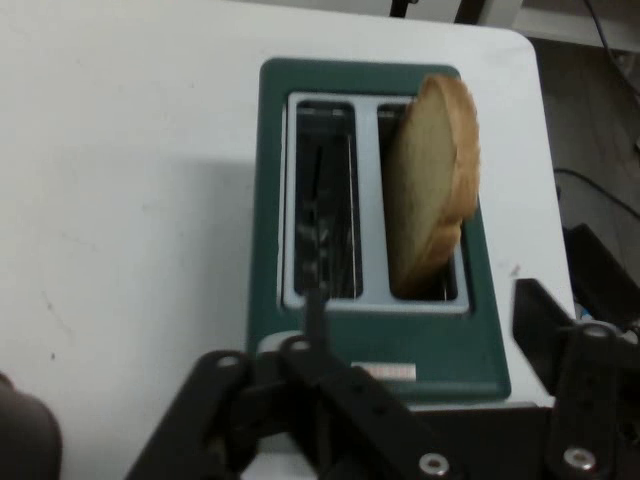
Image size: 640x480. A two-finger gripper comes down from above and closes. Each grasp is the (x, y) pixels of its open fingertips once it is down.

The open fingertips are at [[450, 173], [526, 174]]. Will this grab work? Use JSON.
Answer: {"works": false, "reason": "finger_hits_object"}

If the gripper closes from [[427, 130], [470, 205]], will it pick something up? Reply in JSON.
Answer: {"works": false, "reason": "too_narrow"}

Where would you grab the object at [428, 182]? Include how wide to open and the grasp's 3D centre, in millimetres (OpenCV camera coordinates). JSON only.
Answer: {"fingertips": [[409, 153], [483, 155]], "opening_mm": 40, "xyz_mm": [67, -46, 325]}

